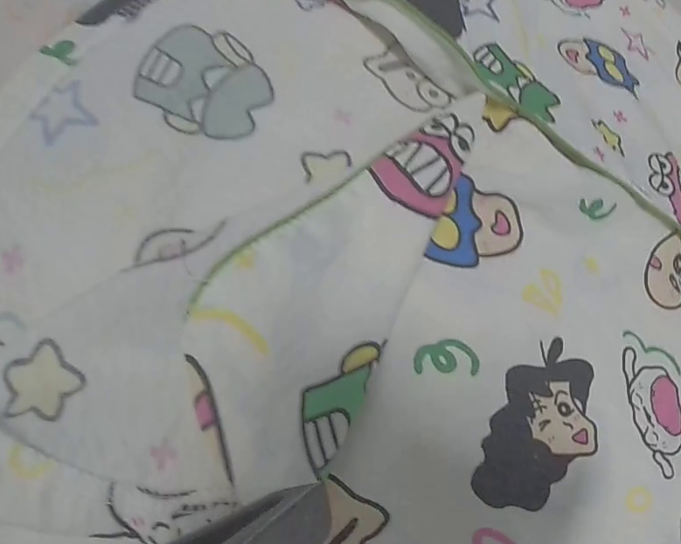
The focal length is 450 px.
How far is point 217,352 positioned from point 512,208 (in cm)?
11.5

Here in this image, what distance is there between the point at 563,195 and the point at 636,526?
0.454 ft

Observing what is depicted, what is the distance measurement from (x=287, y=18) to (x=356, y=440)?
153 millimetres

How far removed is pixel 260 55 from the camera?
163 mm

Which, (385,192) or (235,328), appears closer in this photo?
(235,328)

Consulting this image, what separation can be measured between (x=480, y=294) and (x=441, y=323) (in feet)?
0.063

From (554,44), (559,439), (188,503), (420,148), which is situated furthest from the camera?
(554,44)

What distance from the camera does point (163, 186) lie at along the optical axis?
0.144 metres

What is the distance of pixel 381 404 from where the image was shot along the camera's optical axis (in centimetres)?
13.4

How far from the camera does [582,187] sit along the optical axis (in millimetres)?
166

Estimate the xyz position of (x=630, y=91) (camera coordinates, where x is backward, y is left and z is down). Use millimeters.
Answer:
(-205, -153, -105)

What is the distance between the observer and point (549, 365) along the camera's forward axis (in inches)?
5.80

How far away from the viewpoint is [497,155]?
0.165m

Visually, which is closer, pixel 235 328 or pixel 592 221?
pixel 235 328

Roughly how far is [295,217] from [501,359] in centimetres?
8.2

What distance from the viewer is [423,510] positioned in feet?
0.407

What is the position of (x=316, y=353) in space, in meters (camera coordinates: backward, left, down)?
(-0.136, 0.007, 0.023)

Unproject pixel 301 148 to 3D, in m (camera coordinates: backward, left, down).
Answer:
(-0.158, 0.015, -0.041)

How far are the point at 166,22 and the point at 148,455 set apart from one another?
5.48 inches

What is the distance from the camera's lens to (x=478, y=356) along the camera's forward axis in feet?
0.472

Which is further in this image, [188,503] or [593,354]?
[593,354]

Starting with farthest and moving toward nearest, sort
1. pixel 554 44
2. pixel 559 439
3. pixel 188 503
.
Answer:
1. pixel 554 44
2. pixel 559 439
3. pixel 188 503

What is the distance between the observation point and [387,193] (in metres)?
0.157
